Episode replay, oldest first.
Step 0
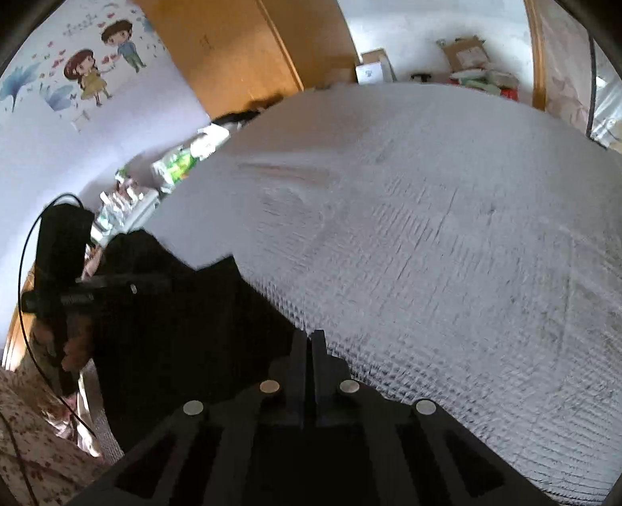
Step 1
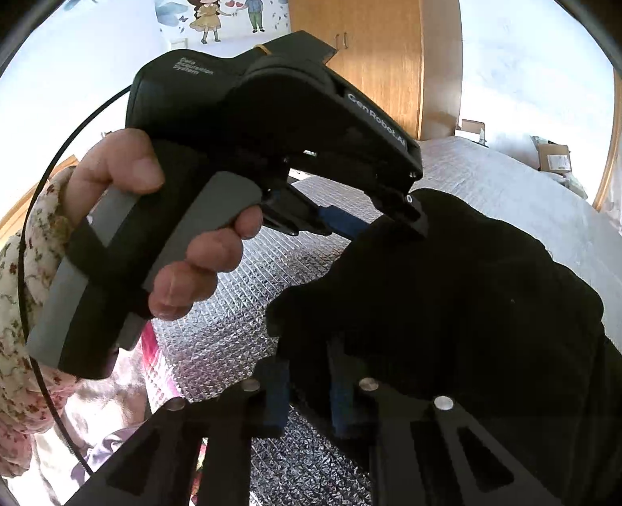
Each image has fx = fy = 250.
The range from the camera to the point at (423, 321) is 11.5 centimetres.
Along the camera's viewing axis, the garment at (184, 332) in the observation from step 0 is 17.1 centimetres out.
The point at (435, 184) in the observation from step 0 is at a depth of 18.2 centimetres.
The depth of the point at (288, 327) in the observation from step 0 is 15.0 centimetres.
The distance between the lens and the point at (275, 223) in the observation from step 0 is 21.9 centimetres.
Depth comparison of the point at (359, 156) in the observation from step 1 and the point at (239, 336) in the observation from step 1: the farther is the point at (239, 336) in the observation from step 1.
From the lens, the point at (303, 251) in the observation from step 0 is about 18.5 centimetres away.
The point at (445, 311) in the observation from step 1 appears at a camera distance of 11.7 centimetres.
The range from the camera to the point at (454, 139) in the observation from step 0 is 21.3 centimetres.
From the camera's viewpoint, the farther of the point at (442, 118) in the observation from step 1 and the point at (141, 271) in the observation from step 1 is the point at (442, 118) in the observation from step 1.
